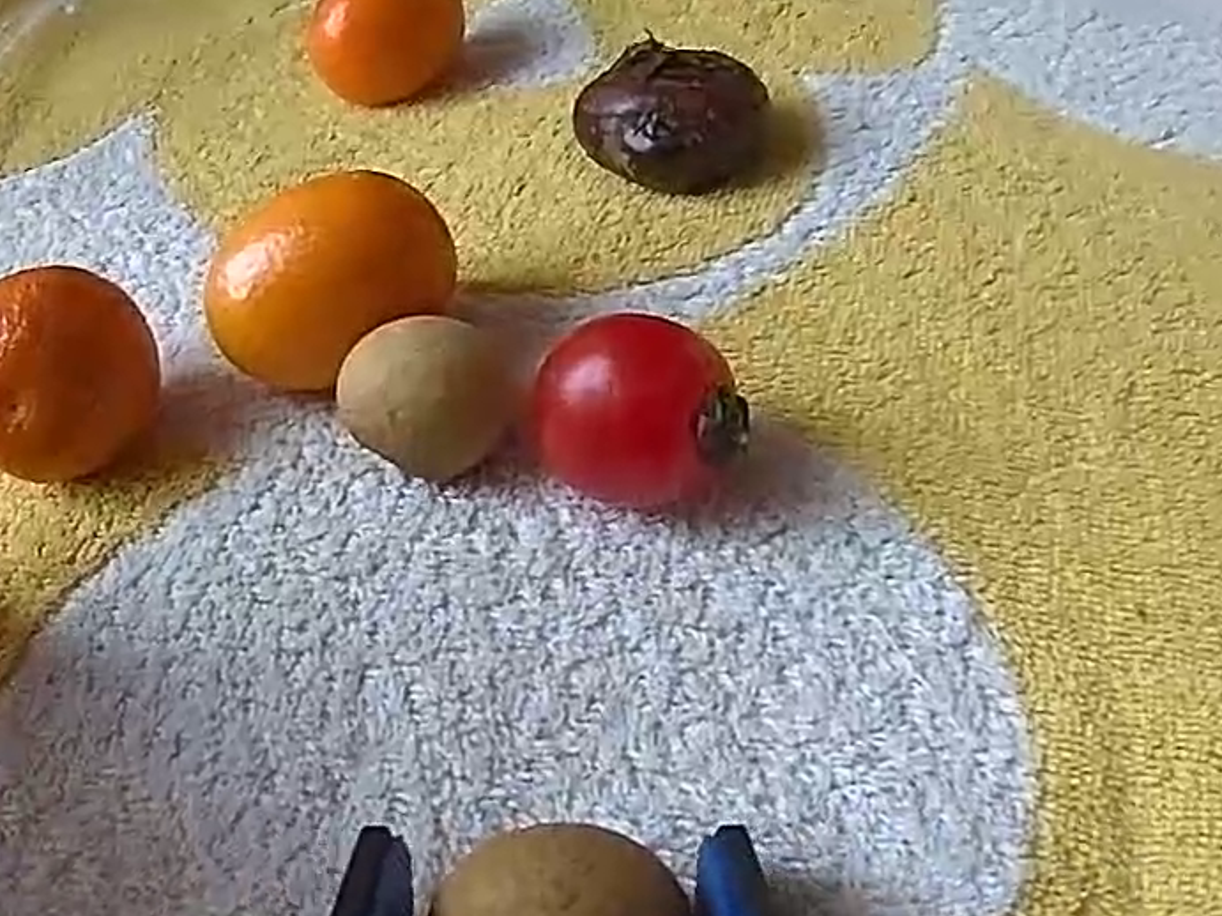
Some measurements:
For someone standing behind the camera and facing the same way, is the tomato seen at x=639, y=407 to their left or right of the tangerine seen at x=48, y=352?

right

Moving the small tan fruit seen at x=423, y=391 away from the photo's centre by pulling: which side is the puller on, left or right?

left

To move the tangerine seen at x=48, y=352 off the picture by the shortest route, should it be slid left or right?

left

Explaining to a person looking back at the camera: is the tomato seen at x=639, y=407 on their right or left relative to the small tan fruit seen at x=423, y=391?

left

